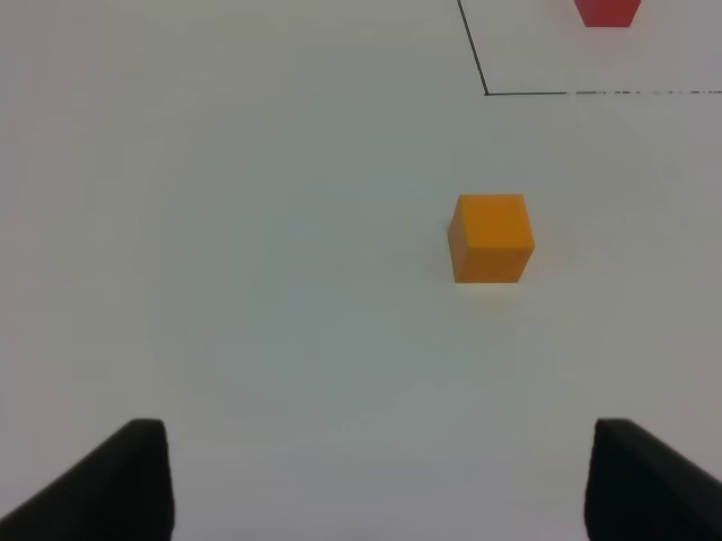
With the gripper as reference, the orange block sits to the right.
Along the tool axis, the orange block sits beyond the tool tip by 26.6 centimeters.
